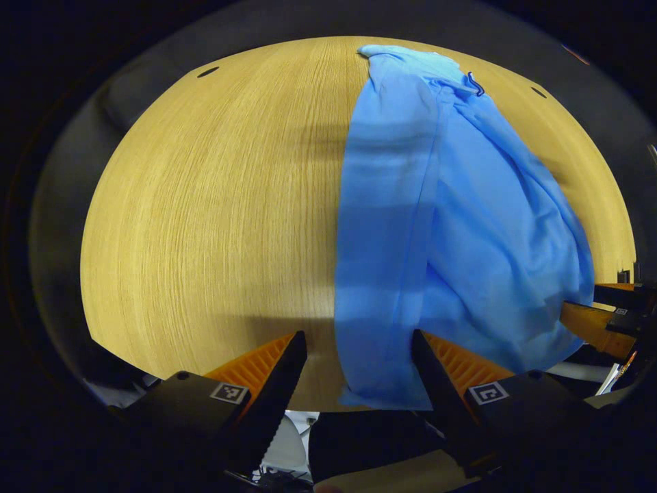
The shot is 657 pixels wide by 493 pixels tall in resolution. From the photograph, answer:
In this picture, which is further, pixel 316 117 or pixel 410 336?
pixel 316 117

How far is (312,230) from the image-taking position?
0.505 feet

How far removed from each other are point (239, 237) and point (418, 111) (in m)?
0.201

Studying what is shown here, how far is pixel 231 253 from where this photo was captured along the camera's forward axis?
0.158m

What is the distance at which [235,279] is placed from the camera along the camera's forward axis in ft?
0.510

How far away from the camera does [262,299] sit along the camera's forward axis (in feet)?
0.497

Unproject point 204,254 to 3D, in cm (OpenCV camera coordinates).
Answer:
(-10.4, 0.7, 16.1)

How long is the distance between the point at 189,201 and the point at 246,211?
0.068 m

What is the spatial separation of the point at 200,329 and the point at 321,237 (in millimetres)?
138

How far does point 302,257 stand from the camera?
0.152 meters

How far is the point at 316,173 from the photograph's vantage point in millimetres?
159

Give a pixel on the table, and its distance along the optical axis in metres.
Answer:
[195,226], 0.166 metres

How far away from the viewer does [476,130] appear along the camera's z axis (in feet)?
0.499

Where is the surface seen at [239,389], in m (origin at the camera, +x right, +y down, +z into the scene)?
(-0.039, 0.064, 0.065)

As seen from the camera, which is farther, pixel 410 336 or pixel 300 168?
pixel 300 168

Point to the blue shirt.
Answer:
[456, 226]

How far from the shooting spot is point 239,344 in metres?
0.149

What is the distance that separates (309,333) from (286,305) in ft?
0.092
